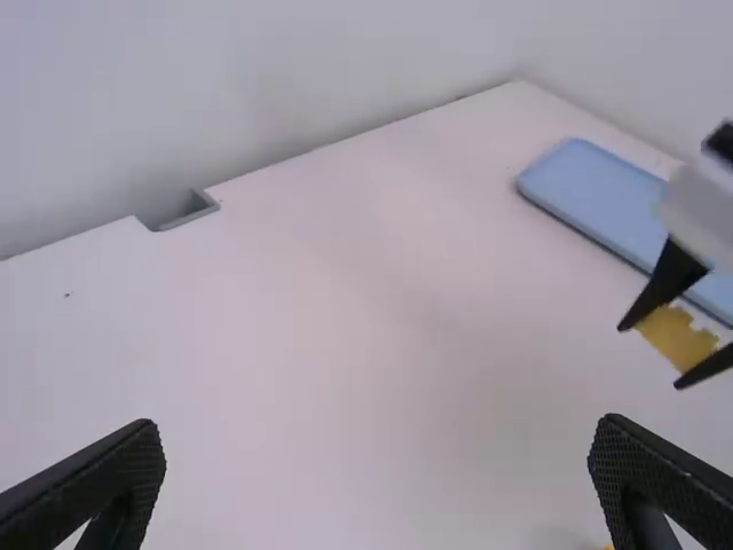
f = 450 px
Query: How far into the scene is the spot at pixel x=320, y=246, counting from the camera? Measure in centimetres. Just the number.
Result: 40.2
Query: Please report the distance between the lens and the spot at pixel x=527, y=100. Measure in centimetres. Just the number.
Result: 83.0
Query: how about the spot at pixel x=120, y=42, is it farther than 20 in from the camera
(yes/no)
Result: no
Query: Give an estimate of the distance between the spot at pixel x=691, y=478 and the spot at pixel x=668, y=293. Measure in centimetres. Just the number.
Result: 18.3
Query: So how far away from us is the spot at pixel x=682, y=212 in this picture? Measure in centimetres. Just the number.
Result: 14.4
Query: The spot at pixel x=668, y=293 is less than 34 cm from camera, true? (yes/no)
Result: yes
